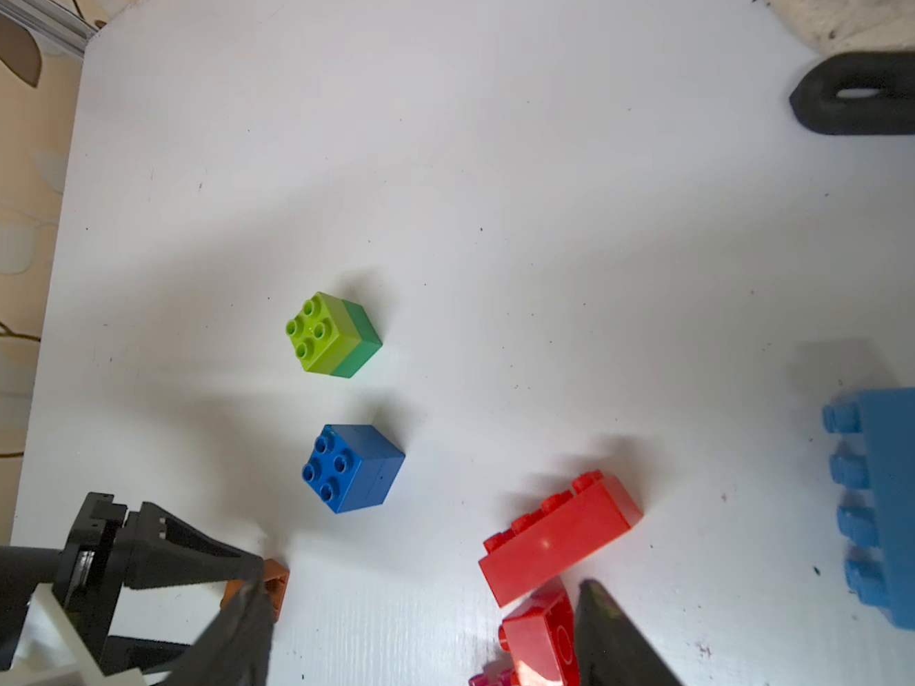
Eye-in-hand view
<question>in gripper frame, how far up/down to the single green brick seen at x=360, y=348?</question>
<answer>0.033 m down</answer>
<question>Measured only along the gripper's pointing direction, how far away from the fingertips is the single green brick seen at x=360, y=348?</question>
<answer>~0.181 m</answer>
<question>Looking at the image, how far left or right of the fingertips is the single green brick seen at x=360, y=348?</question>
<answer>0.038 m left</answer>
